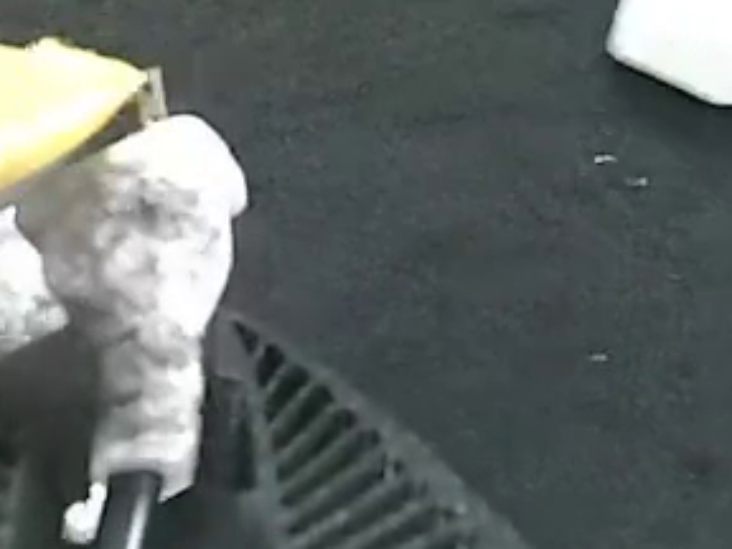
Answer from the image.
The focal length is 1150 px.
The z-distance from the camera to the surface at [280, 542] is 0.099 metres.
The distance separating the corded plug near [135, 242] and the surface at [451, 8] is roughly 0.145 metres.
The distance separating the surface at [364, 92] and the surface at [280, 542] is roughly 0.146 metres.
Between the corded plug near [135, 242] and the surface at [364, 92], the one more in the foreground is the corded plug near [135, 242].
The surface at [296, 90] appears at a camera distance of 0.229 metres.
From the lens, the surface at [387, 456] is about 0.108 metres away.
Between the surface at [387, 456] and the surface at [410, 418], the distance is 0.109 metres.
